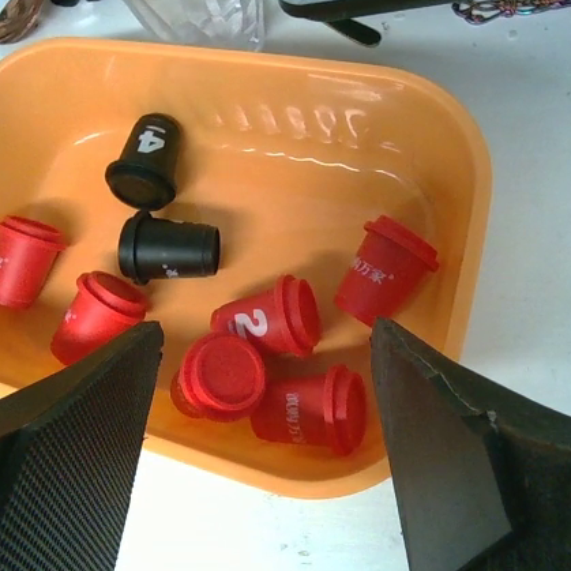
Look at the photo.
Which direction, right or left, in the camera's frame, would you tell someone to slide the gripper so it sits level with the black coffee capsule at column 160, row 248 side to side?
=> left
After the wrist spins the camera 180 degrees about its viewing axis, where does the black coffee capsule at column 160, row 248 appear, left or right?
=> right
